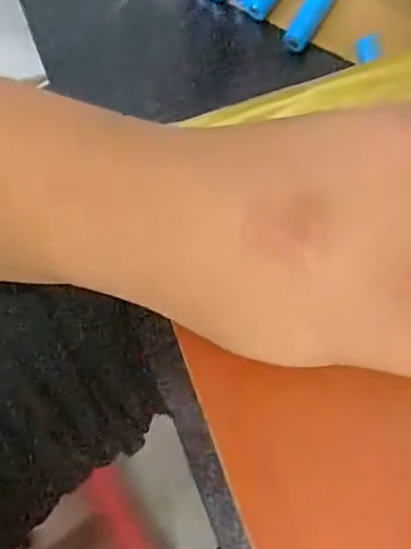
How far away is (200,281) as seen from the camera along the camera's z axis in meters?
0.16

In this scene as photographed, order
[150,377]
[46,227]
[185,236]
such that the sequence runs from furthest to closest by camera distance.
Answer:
[150,377]
[46,227]
[185,236]

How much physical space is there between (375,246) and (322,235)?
13mm

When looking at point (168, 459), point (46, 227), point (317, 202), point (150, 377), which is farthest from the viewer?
point (168, 459)

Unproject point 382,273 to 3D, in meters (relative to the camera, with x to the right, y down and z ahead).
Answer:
(0.042, 0.000, 0.139)

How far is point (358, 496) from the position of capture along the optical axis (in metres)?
0.19

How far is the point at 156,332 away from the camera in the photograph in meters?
0.47

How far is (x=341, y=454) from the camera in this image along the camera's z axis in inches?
7.73

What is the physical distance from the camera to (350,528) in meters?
0.19

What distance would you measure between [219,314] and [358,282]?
1.49 inches

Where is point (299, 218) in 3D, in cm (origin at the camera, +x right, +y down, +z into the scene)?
(2.2, -1.3, 13.9)

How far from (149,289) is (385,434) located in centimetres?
9.1

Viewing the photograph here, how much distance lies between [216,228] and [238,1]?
0.27 m

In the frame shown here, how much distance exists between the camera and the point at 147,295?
172 mm

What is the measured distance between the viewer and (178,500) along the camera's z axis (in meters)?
0.96

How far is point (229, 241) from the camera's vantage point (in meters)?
0.15

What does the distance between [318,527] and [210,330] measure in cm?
8.1

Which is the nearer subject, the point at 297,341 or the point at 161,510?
the point at 297,341

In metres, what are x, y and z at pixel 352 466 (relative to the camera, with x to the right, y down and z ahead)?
(0.048, 0.063, 0.195)

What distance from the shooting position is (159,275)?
16.4cm

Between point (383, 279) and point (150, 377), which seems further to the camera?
point (150, 377)

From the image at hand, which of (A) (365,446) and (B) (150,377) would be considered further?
(B) (150,377)

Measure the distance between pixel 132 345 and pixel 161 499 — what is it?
570mm
